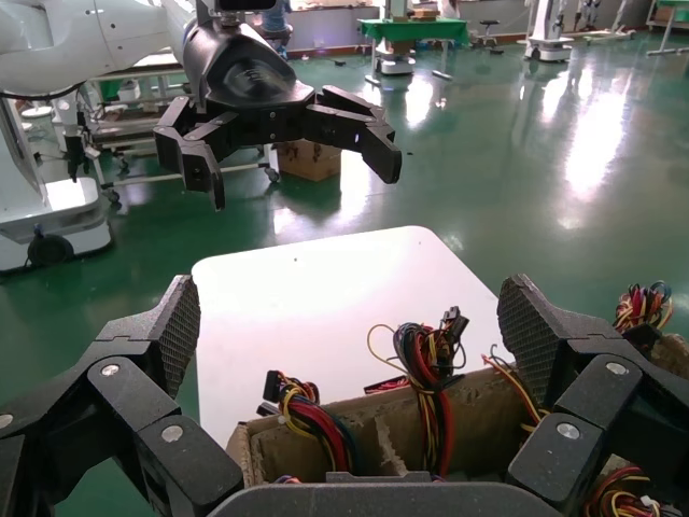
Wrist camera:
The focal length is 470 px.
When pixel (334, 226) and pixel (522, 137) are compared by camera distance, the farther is pixel (522, 137).
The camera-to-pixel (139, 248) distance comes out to 2.0 m.
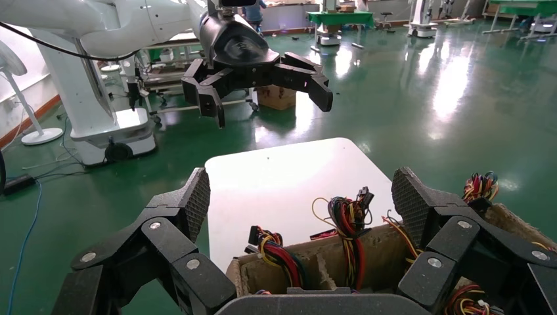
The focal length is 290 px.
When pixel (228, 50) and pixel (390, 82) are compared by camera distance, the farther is pixel (390, 82).
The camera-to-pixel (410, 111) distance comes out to 2.6 m.
